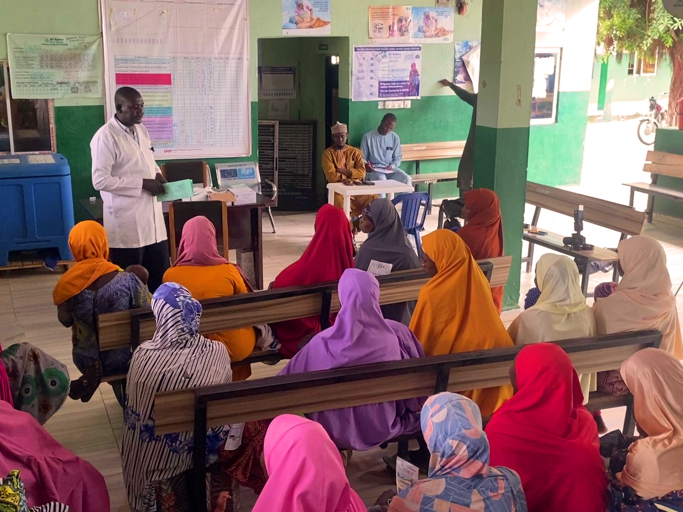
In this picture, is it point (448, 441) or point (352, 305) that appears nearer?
point (448, 441)

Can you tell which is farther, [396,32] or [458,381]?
[396,32]

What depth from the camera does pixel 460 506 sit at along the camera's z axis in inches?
76.1

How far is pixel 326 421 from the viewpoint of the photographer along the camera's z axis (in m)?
2.86

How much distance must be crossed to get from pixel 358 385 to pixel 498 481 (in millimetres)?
853

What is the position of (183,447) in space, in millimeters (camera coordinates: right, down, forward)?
(-599, 729, 2735)

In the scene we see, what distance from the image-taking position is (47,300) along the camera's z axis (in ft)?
19.6

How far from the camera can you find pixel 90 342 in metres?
3.56

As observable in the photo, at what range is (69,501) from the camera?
235 centimetres

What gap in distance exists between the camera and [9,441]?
230 centimetres

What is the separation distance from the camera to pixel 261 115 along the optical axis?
403 inches

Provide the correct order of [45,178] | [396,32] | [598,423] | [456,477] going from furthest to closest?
[396,32]
[45,178]
[598,423]
[456,477]

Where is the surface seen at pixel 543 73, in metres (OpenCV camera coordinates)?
(2.81, -2.55, 10.31)

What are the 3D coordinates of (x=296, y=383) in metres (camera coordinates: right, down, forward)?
(-0.16, 0.46, 2.61)

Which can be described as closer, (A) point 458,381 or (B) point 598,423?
(A) point 458,381

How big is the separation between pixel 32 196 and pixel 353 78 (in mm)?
4237

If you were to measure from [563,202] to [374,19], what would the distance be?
3.47 m

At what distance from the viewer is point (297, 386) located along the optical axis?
263 centimetres

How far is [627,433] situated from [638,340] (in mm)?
572

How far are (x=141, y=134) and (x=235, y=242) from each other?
65.5 inches

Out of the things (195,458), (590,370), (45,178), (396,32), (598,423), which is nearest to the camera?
(195,458)

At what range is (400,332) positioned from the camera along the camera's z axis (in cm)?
309

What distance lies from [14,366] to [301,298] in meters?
1.39
